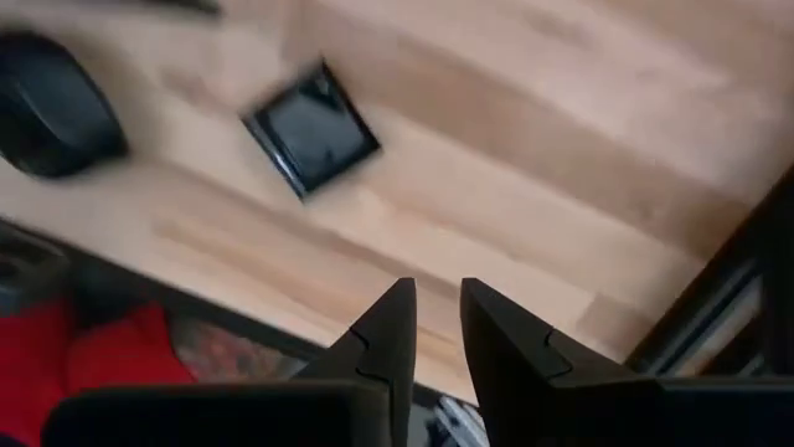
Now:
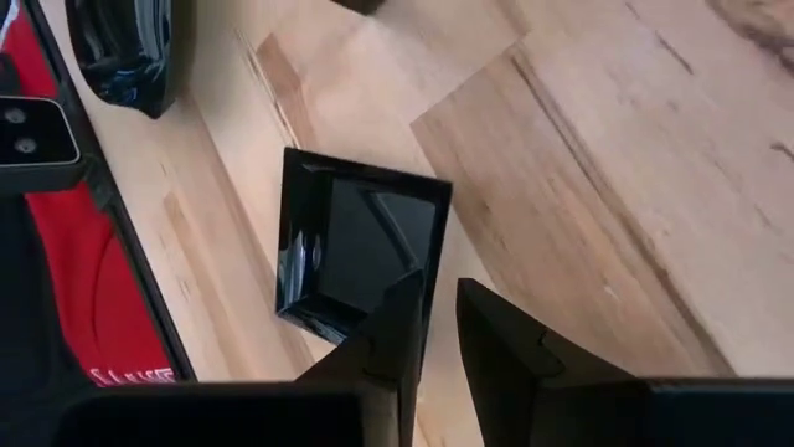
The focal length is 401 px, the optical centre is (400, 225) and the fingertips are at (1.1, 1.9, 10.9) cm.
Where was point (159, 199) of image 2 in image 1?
[148, 231]
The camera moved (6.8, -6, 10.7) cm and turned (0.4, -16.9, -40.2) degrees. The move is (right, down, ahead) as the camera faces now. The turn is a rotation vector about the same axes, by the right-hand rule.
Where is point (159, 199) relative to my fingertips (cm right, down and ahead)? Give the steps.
In image 1: (148, 231)
Lens distortion: small
With the camera's turn undone = (148, 231) rotated by (-0.4, 16.9, 40.2) degrees = (329, 125)
Disparity in x = 329 - 159 = 170 px
Pixels from centre = 329 - 400 = -71 px
Depth = (focal length × move right - pixels from centre × move ahead) / disparity = (401 × 6.8 - (-71) × 10.7) / 170 = (2726.8 - (-759.7)) / 170 = 3486.5 / 170 = 20.5 cm
Right of the camera = (x - centre x) × depth / focal length = (159 - 400) × 20.5 / 401 = -12.3 cm
Down from the camera = (y - centre y) × depth / focal length = (199 - 225) × 20.5 / 401 = -1.3 cm
From the fingertips = (right, down, depth) - fingertips = (-12.3, -1.3, 20.5) - (1.1, 1.9, 10.9) = (-13.4, -3.2, 9.6) cm
Is that point where the fingertips would close? no
